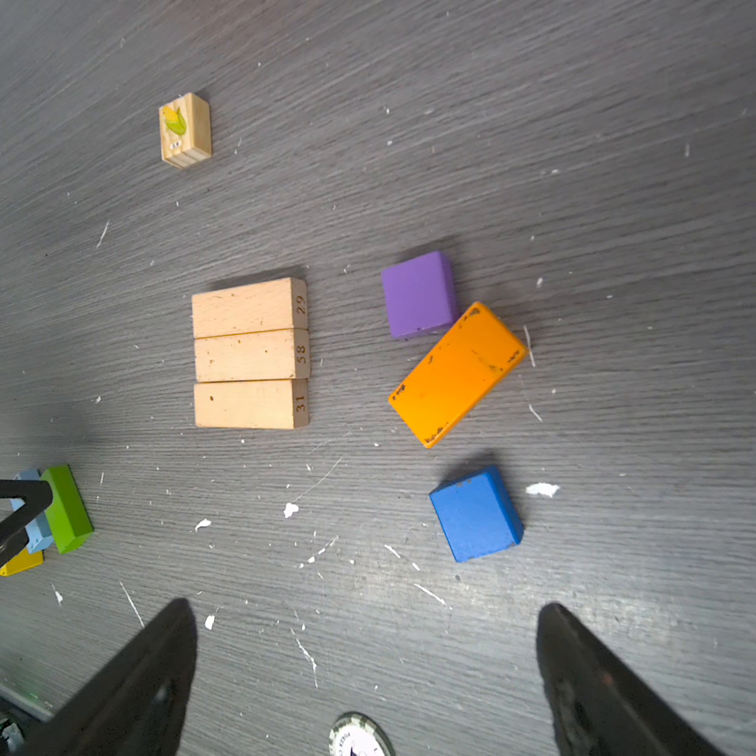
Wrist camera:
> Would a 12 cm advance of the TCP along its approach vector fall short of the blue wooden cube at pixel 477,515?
no
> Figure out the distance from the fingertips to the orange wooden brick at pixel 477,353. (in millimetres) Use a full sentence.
The Euclidean distance from the gripper fingertips to the orange wooden brick at pixel 477,353 is 113 mm.
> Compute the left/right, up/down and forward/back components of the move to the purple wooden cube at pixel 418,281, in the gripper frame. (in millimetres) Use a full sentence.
The fingertips will meet the purple wooden cube at pixel 418,281 after a gripper-frame move of 25 mm to the right, 40 mm up and 124 mm forward.
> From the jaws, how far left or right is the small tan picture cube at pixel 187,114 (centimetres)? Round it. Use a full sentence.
Lining my fingers up with the small tan picture cube at pixel 187,114 takes a sideways move of 10 cm to the left.
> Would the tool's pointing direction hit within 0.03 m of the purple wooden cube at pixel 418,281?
no
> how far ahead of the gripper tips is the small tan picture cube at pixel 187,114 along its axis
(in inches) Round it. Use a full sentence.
Projected onto the approach axis, the distance from the fingertips to the small tan picture cube at pixel 187,114 comes to 9 in.
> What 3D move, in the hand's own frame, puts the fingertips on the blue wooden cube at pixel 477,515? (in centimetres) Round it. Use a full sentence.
In the end effector's own frame, reaching the blue wooden cube at pixel 477,515 takes a move of 5 cm to the right, 4 cm down and 7 cm forward.
